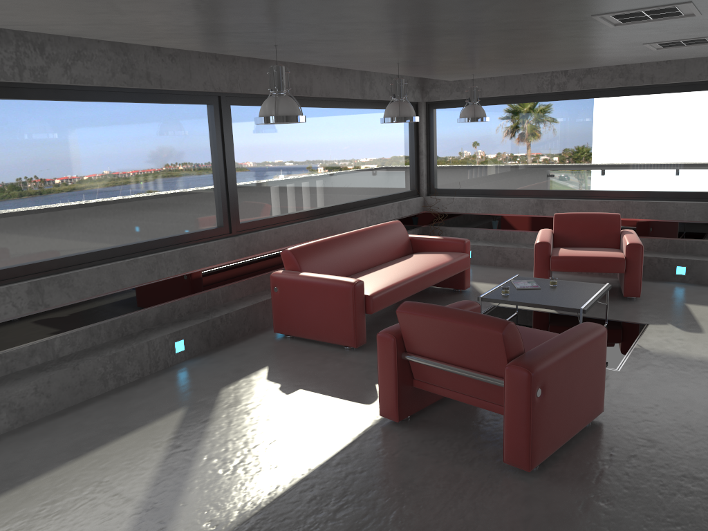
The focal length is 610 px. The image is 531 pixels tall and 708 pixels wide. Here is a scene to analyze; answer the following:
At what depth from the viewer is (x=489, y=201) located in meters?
9.35

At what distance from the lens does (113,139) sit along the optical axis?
17.7 feet

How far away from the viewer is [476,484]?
3.47 metres

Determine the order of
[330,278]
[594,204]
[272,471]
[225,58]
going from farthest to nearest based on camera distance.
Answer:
[594,204] → [225,58] → [330,278] → [272,471]

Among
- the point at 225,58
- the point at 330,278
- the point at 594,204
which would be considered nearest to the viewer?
the point at 330,278

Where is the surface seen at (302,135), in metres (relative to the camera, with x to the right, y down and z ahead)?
(-0.63, -1.59, 7.53)

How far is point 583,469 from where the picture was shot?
3.58 meters

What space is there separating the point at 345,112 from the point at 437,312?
16.6ft

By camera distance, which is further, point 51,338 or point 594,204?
point 594,204

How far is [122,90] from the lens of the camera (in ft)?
17.6

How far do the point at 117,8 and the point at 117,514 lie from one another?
2667 millimetres

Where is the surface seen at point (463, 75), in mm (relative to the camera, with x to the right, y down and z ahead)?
(1331, -2313, 7446)

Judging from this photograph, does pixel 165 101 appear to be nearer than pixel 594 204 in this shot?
Yes

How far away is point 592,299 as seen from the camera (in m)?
5.54

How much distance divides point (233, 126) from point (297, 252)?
5.18 feet

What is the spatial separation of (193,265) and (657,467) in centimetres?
435

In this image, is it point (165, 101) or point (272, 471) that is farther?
point (165, 101)

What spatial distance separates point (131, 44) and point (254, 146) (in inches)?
72.6

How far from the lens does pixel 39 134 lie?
191 inches

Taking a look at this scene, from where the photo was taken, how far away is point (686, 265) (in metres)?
7.64

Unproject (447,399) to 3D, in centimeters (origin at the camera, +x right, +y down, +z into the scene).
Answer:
(70, 101, 459)

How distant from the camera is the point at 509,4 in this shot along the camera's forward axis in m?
3.42

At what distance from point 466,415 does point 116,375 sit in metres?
2.87
